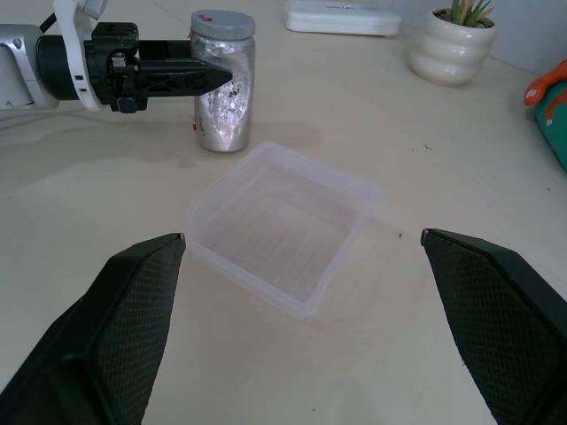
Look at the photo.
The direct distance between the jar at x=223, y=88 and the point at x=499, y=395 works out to 26 cm.
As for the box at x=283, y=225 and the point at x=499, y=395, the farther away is the box at x=283, y=225.
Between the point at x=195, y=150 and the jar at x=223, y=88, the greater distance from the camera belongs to the point at x=195, y=150.
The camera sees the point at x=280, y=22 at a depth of 61 cm.
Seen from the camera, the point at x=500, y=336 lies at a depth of 7 cm.
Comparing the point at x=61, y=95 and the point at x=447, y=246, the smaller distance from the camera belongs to the point at x=447, y=246.
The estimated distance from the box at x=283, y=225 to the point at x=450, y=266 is 19 cm.
